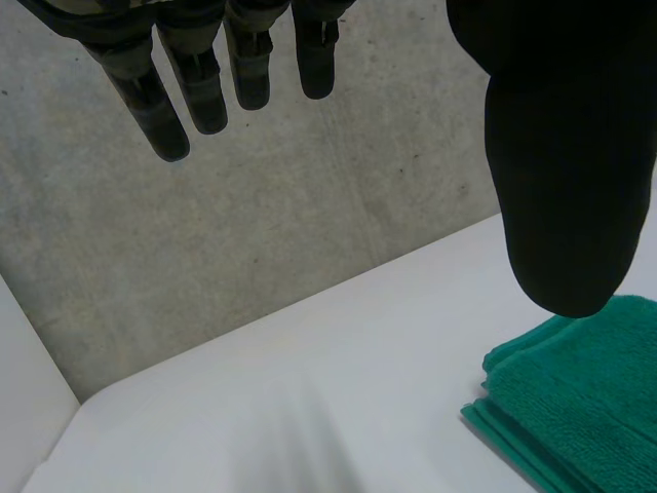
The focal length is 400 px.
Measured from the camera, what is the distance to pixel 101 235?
63.7cm

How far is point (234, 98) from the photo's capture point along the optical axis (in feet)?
2.127

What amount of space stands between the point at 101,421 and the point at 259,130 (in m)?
0.496

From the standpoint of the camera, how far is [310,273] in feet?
2.423

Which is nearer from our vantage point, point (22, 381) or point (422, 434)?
point (422, 434)

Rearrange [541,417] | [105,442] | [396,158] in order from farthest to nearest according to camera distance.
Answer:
1. [396,158]
2. [105,442]
3. [541,417]

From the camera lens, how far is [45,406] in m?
0.570

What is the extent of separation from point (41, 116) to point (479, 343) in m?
0.672

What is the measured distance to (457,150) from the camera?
771 mm

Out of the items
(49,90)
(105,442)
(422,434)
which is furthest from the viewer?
(49,90)

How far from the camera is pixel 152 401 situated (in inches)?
22.09

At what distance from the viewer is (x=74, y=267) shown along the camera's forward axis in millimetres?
636

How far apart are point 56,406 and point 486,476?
0.608m

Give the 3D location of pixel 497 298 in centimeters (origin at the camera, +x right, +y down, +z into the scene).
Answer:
(20.5, 5.9, 49.2)

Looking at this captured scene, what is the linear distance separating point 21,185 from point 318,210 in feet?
1.509

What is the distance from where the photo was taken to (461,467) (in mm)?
286

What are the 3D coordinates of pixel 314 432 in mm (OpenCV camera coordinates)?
(-14, 172, 376)

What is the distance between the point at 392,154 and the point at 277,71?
0.246m

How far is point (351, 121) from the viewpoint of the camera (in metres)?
0.708

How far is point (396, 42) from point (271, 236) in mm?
406

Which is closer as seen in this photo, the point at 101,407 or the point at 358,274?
the point at 101,407

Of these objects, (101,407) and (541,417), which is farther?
(101,407)

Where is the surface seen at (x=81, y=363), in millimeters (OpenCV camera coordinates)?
(-412, 188, 664)
